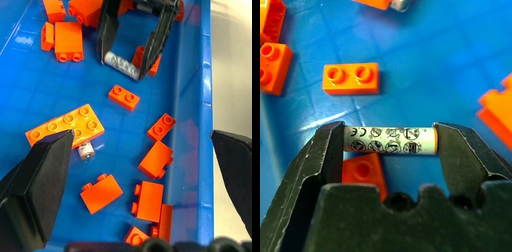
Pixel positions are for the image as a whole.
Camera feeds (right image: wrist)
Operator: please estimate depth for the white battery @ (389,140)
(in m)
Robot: 0.11 m.
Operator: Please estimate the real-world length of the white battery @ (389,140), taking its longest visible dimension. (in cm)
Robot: 5 cm.
